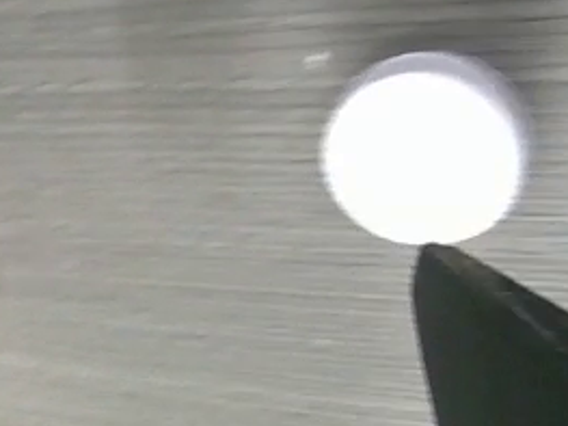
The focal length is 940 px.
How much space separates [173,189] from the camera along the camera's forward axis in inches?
8.98

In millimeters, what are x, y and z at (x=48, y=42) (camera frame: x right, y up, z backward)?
(-57, 41, -219)

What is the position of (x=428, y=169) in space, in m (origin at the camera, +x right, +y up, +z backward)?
(0.029, 0.009, -0.196)

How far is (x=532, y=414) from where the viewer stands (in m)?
0.108

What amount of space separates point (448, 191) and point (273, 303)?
0.195 ft

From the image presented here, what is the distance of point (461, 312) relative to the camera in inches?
5.22

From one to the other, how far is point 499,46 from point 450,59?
0.010 metres

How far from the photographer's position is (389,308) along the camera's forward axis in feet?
0.748

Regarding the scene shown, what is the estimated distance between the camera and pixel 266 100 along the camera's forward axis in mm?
212

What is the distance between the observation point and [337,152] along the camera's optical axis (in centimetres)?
20.0

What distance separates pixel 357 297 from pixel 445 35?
0.068 meters

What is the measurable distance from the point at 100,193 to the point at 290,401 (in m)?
0.073

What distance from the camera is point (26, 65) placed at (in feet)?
0.731

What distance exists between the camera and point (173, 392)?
0.843ft

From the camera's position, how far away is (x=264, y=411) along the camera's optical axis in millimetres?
252

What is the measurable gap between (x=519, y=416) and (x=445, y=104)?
0.090m

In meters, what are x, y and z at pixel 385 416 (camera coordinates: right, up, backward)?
(0.024, -0.051, -0.242)
